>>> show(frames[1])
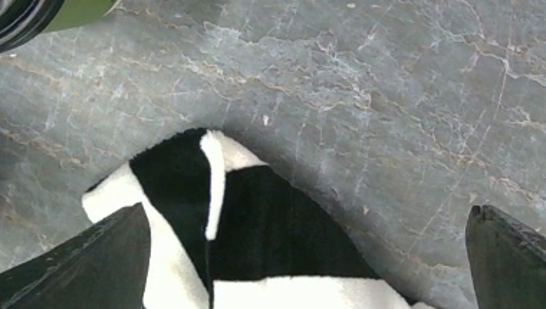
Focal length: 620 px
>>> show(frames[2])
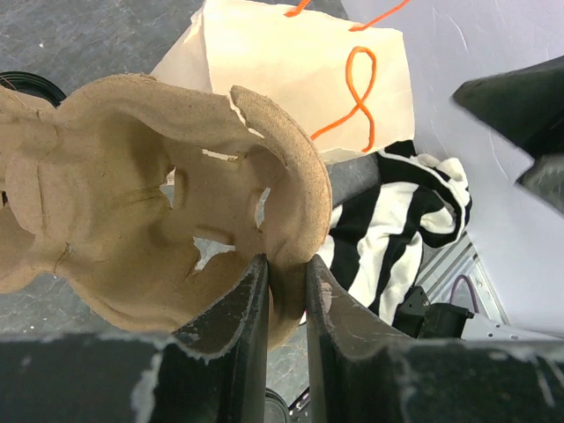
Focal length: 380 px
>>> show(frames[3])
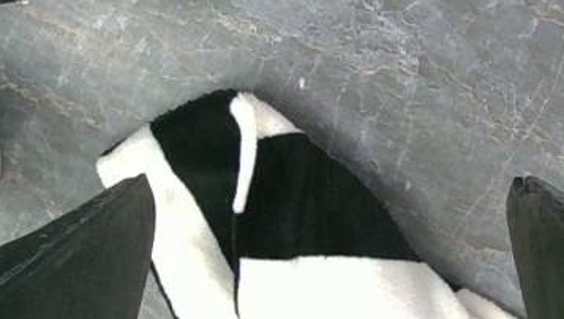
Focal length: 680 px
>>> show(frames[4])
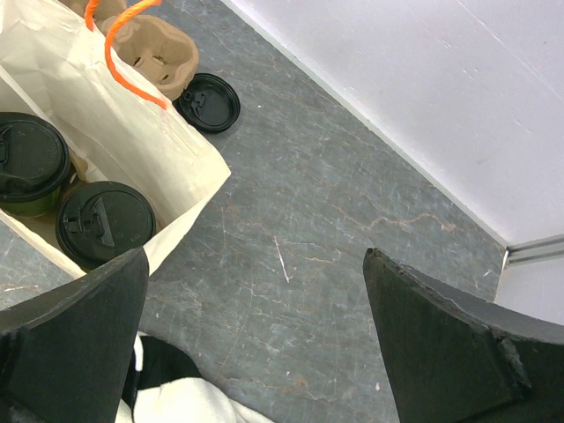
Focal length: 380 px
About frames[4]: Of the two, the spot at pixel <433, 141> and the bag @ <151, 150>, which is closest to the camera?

The bag @ <151, 150>

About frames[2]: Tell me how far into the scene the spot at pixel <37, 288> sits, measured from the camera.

42.1 centimetres

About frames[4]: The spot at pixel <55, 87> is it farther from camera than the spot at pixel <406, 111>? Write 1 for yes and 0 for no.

0

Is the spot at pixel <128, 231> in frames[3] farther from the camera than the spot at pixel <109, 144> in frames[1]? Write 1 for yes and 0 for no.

0

